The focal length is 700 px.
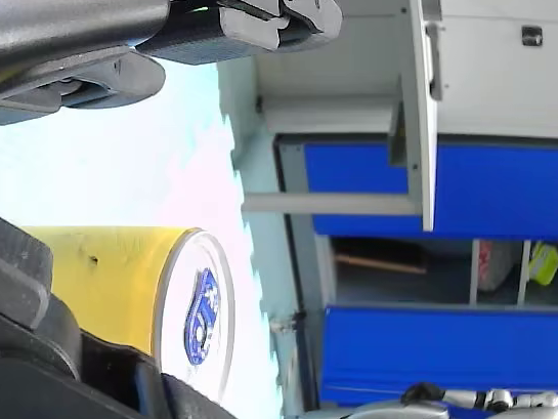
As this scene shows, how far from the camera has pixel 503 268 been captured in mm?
2833

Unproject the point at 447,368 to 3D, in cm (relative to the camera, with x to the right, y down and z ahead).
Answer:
(72.6, 66.6, 280.5)

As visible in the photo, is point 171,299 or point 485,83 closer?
point 171,299

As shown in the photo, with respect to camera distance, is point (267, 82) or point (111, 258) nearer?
point (111, 258)

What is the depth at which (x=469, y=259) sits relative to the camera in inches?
111.11

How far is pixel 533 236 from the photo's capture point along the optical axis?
2.49 meters

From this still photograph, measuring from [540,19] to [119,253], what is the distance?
224.5 centimetres

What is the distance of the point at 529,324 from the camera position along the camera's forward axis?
2.73 meters

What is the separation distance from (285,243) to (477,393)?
950mm

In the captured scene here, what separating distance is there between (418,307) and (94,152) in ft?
8.60

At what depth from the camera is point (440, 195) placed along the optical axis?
2.48 metres

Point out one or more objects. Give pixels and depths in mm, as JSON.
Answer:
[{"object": "can", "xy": [110, 280], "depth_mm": 159}]

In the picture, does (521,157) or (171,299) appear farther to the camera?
(521,157)

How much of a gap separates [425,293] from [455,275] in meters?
0.15

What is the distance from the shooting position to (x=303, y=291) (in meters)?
2.85

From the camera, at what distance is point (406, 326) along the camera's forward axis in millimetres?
2865

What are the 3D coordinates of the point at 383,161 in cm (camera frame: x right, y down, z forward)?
(37.5, -17.4, 246.1)

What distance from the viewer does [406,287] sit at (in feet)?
9.48
